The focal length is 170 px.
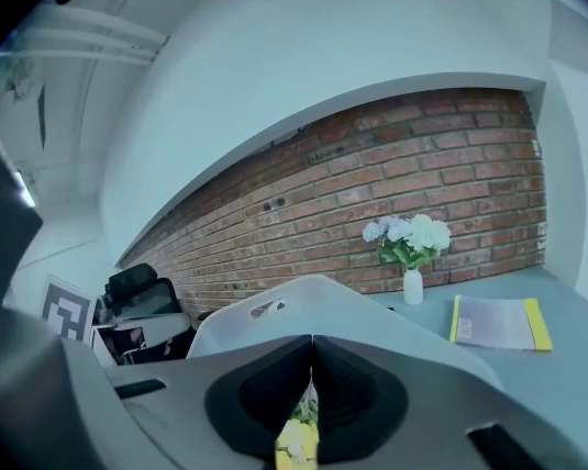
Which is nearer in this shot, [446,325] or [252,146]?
[446,325]

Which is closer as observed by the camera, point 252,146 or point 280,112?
point 280,112

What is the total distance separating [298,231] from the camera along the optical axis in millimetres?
661

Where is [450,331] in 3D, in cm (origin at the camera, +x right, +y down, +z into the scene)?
(38.8, 23.9, 26.5)

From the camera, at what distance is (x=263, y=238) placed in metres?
0.749

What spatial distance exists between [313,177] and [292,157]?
0.377 feet

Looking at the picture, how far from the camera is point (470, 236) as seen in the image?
0.372 meters

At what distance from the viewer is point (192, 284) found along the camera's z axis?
1.164m

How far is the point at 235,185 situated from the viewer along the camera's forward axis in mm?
756

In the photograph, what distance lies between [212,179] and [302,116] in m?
0.572

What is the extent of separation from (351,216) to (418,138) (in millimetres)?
347

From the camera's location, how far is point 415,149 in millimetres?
414

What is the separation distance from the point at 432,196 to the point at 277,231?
59.5 centimetres

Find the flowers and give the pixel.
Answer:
(297, 444)

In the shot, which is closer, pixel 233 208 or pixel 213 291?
pixel 233 208

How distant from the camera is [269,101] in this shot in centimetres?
46.3

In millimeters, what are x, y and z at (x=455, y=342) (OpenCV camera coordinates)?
(366, 244, 226)

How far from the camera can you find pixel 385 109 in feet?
1.396
